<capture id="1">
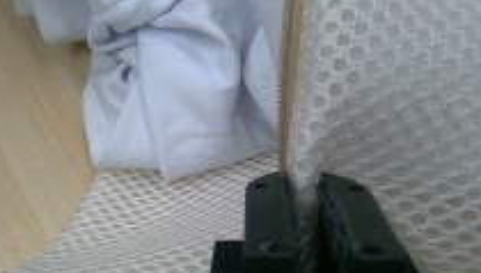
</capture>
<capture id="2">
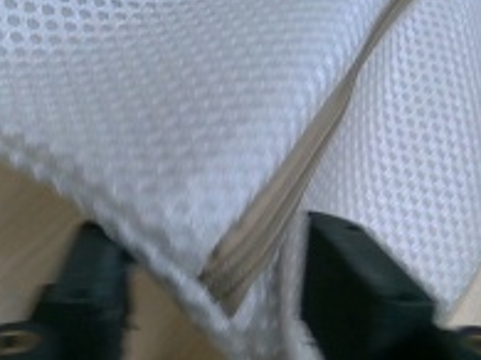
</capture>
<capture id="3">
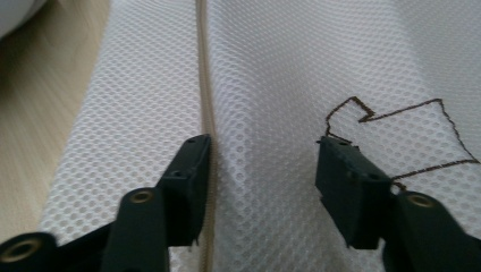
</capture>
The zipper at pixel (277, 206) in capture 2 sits 12 cm from the camera.
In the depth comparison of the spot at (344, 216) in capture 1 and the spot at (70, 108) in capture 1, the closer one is the spot at (344, 216) in capture 1.
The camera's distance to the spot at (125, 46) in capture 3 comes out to 16 cm.
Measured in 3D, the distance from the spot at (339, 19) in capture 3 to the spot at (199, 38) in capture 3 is 9 cm.
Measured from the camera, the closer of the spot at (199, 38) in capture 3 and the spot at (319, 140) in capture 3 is the spot at (319, 140) in capture 3.
